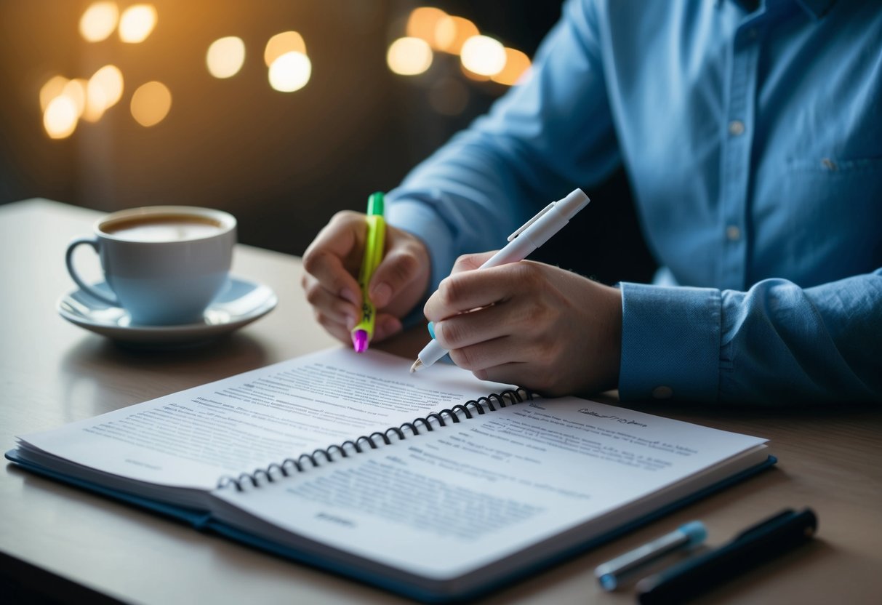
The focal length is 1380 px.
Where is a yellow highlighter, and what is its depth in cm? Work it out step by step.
Position in the image: (368, 270)
Endpoints: (361, 352), (378, 191)
Apparent span = sqrt((378 - 361)**2 + (352 - 191)**2) = 162 px
Actual span ~ 11.3 cm
Depth = focal length * actual span / apparent span = 1380 * 11.3 / 162 = 96.3 cm
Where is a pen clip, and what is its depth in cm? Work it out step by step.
Position in the image: (766, 524)
Endpoints: (732, 539), (795, 510)
Apparent span = sqrt((795 - 732)**2 + (539 - 510)**2) = 69 px
Actual span ~ 3.5 cm
Depth = focal length * actual span / apparent span = 1380 * 3.5 / 69 = 70.0 cm
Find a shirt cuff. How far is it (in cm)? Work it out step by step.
Position in the image: (670, 343)
Endpoints: (669, 287), (671, 397)
Apparent span = sqrt((671 - 669)**2 + (397 - 287)**2) = 110 px
Actual span ~ 6.7 cm
Depth = focal length * actual span / apparent span = 1380 * 6.7 / 110 = 84.1 cm
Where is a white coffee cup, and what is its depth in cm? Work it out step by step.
Position in the image: (161, 260)
Endpoints: (67, 269), (231, 255)
Apparent span = sqrt((231 - 67)**2 + (269 - 255)**2) = 165 px
Actual span ~ 11.3 cm
Depth = focal length * actual span / apparent span = 1380 * 11.3 / 165 = 94.5 cm
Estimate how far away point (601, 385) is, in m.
0.851
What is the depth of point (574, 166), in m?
1.266
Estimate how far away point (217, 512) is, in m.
0.704
